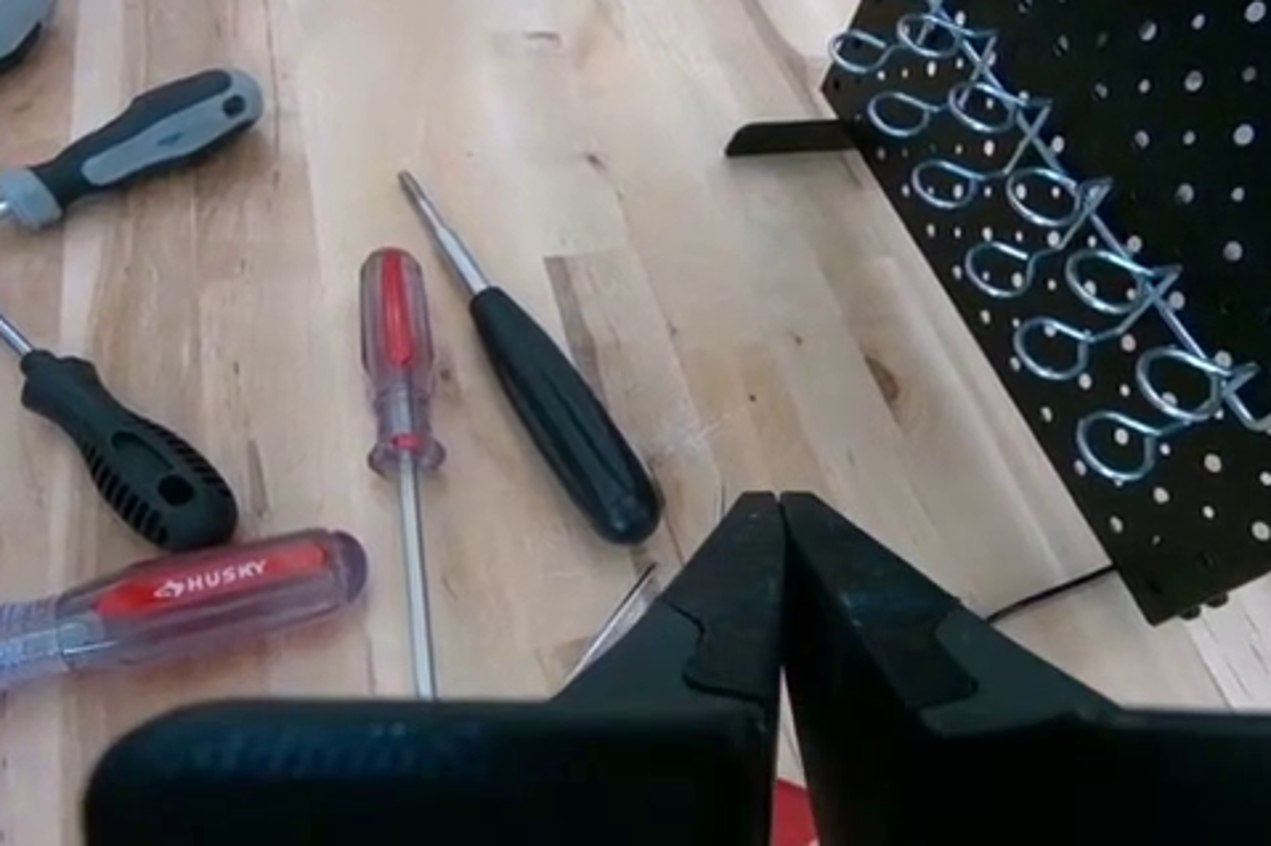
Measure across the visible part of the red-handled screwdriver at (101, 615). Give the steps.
Real size ≈ 2.4 cm
Endpoints: (93, 581), (115, 666)
Size in pixels = √((115 - 93)² + (666 - 581)²) = 88 px
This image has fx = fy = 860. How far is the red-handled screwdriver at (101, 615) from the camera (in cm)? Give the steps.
Depth = focal length × real size / size in pixels = 860 × 2.4 / 88 = 23.5 cm
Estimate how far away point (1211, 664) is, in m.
0.349
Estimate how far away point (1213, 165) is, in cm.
27.2
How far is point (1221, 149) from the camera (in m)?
0.269
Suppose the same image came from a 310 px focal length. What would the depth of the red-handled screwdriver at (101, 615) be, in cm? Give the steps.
Depth = focal length × real size / size in pixels = 310 × 2.4 / 88 = 8.5 cm
